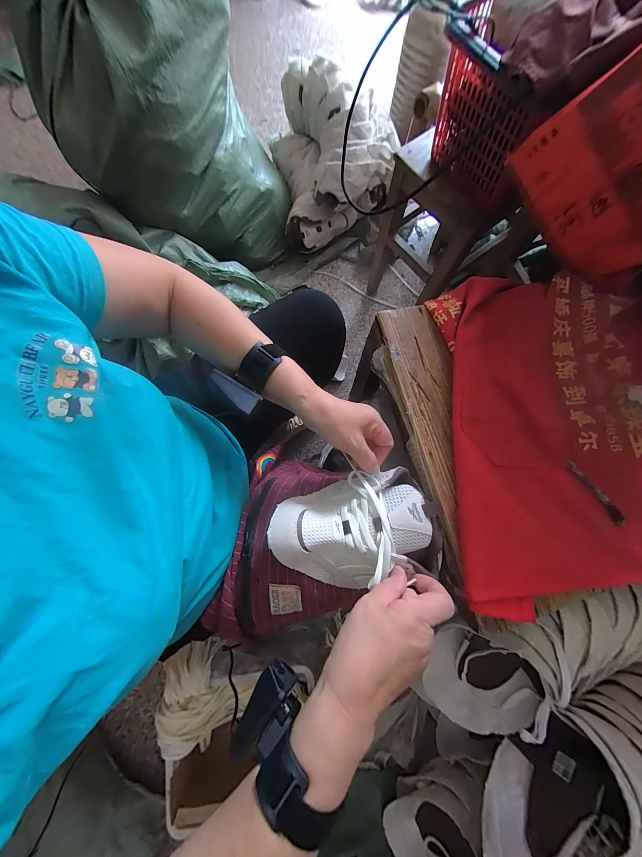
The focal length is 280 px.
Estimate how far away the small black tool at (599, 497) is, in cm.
33.9
